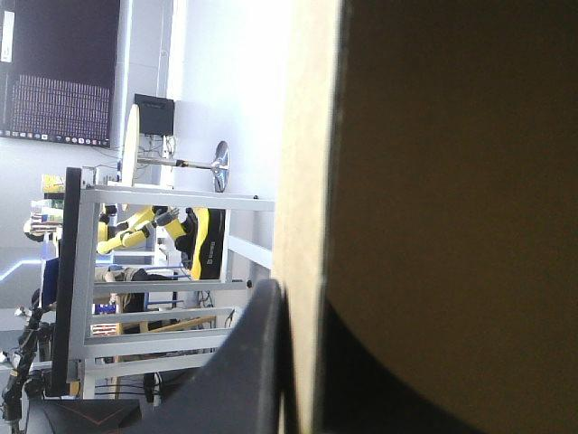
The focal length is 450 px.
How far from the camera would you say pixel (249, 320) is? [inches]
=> 3.7 in.
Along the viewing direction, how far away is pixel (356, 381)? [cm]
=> 7.1 cm.
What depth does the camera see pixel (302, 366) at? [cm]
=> 8.3 cm.
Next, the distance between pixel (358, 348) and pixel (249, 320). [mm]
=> 24 mm.
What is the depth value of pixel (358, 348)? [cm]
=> 8.1 cm.
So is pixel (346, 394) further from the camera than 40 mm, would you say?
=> Yes.
